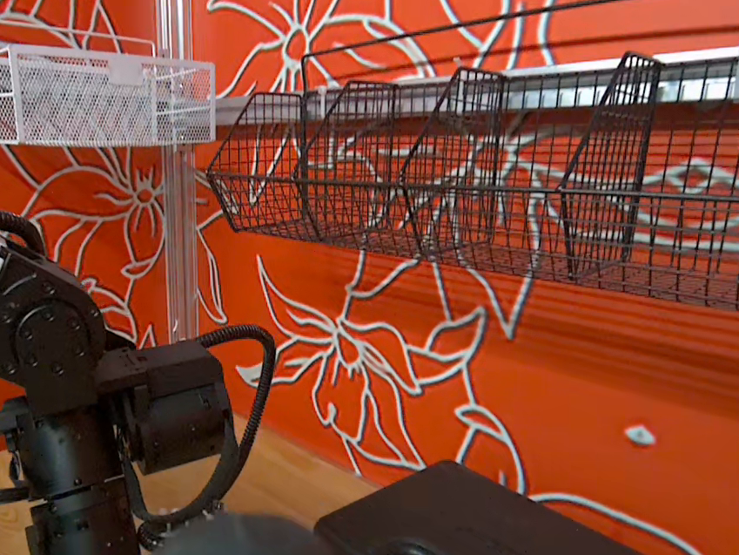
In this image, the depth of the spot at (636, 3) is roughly 50.6 cm.
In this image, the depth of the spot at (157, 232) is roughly 86.7 cm.
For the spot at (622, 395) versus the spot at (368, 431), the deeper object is the spot at (368, 431).
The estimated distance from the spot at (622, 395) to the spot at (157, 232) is 64.6 cm.
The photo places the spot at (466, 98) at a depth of 55.6 cm.
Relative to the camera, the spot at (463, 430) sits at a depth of 63.4 cm.
